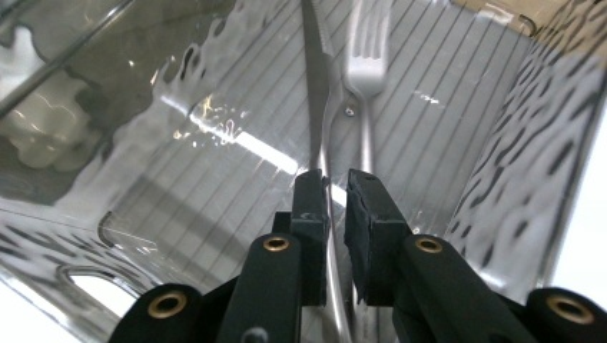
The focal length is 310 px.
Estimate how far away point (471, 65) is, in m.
0.190
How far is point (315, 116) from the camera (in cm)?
17.6
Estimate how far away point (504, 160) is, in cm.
14.0
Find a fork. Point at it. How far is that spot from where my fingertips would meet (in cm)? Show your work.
Where the fingertips would meet: pixel (327, 189), depth ≈ 11.2 cm
Fork: pixel (370, 16), depth ≈ 19.6 cm
Ahead = object depth - fingertip depth = 19.6 - 11.2 = 8.4 cm
Right of the fingertips ≈ 3.3 cm
Down from the fingertips ≈ -10.4 cm
Distance = sqrt(ahead^2 + right^2 + down^2) = sqrt(8.4^2 + 3.3^2 + (-10.4)^2) = 13.8 cm
